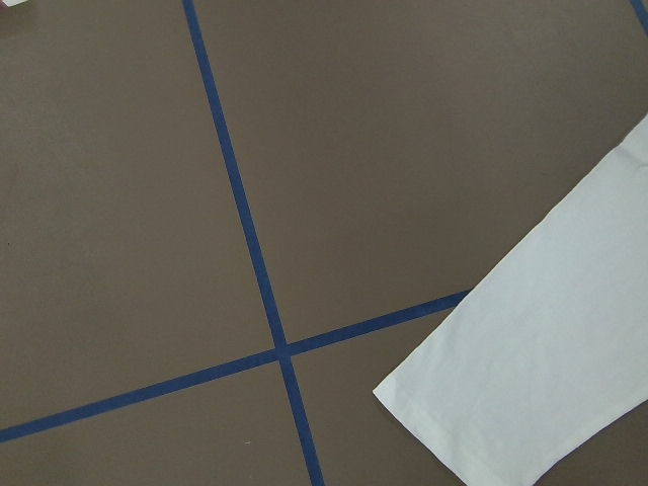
1. In this image, which is closer: the spot at <326, 41> or the spot at <142, 430>?
I'd say the spot at <142, 430>.
2. Tell me the distance from the viewpoint to the spot at <319, 312>.
I'd estimate 38.9 centimeters.
3. How far from the camera would you say the spot at <139, 55> is?
It's 44.0 centimeters away.
4. Give me the range from the camera to the spot at <250, 208>.
The spot at <250, 208> sits about 40.8 centimeters away.
